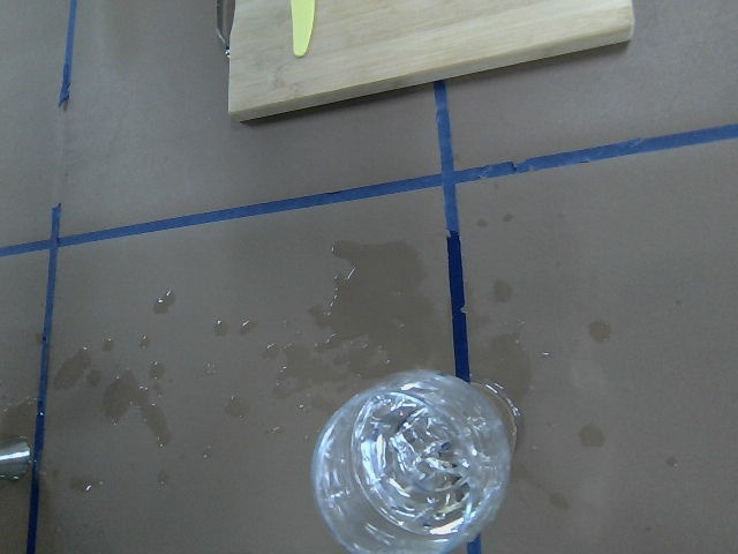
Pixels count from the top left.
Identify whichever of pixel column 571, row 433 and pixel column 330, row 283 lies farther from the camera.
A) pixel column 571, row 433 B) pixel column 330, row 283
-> B
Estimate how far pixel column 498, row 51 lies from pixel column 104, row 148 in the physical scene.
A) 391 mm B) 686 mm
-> A
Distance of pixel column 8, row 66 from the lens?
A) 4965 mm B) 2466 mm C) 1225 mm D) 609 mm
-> D
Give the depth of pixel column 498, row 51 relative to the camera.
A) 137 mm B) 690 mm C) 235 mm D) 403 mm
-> D
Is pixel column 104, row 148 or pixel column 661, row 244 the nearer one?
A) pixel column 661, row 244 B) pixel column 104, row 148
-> A
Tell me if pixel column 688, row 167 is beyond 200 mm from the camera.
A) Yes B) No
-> A
